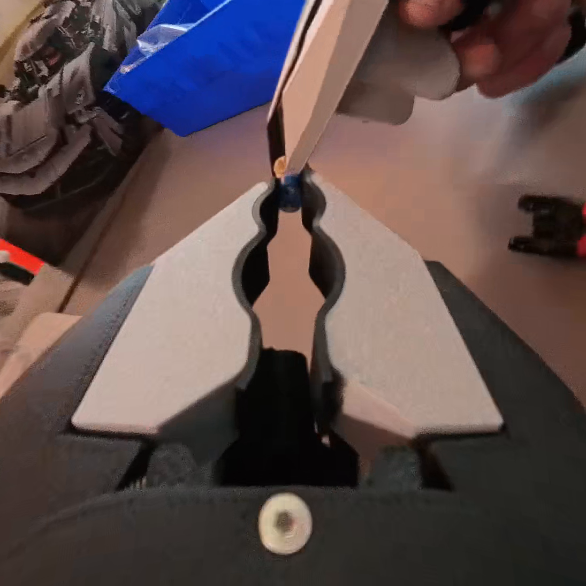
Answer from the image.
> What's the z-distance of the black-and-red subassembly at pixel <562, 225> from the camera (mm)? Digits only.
169
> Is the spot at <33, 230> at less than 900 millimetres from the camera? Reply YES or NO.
YES
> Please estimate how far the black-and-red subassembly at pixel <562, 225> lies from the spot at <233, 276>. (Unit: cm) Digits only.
14.4
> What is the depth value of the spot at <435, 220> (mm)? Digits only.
220
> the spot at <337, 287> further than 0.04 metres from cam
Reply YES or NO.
YES
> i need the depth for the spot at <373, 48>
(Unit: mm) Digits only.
135
